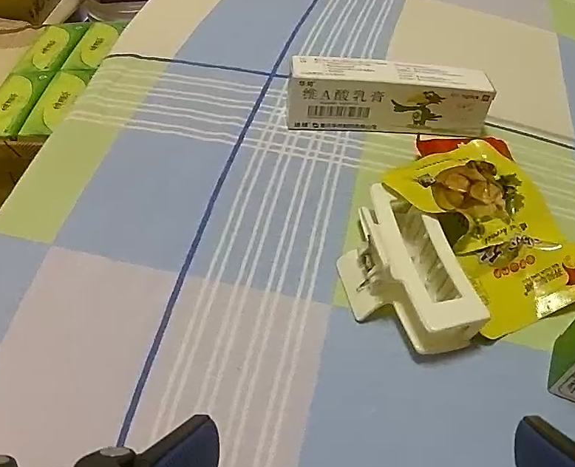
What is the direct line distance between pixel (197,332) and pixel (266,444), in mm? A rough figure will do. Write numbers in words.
Sixty millimetres
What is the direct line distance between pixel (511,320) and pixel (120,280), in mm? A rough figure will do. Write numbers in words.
One hundred ninety millimetres
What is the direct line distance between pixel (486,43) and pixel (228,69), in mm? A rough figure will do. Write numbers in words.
Two hundred eighteen millimetres
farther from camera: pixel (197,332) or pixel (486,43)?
Pixel (486,43)
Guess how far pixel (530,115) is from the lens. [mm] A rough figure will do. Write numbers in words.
Three hundred sixty-eight millimetres
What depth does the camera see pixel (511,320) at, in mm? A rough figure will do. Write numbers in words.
Two hundred forty-eight millimetres
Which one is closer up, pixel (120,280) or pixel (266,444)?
Pixel (266,444)
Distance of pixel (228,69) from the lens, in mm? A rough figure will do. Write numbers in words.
Three hundred seventy-seven millimetres
